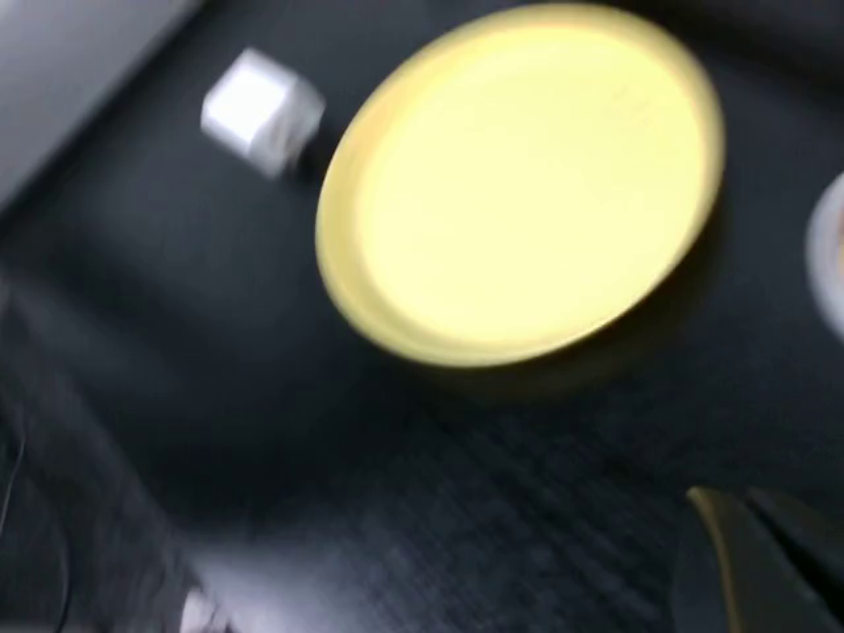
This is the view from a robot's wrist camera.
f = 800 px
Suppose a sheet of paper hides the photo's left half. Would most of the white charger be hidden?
yes
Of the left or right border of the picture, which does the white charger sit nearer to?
left
